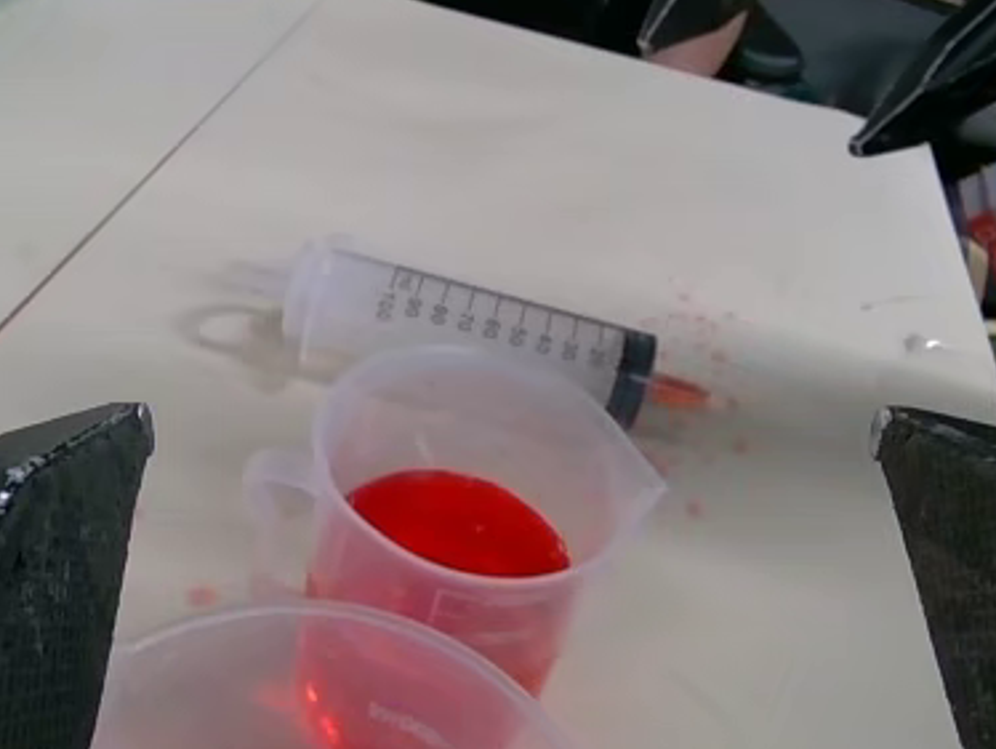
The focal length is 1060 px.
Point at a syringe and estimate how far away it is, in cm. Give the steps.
Location: (350, 305)
Edges: (286, 296), (654, 371)
Apparent size = sqrt((654 - 286)**2 + (371 - 296)**2) = 376 px
Physical size ~ 13.4 cm
Depth = focal length * physical size / apparent size = 1060 * 13.4 / 376 = 37.8 cm
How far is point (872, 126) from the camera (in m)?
0.242
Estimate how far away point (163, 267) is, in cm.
41.6
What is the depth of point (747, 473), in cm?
38.2
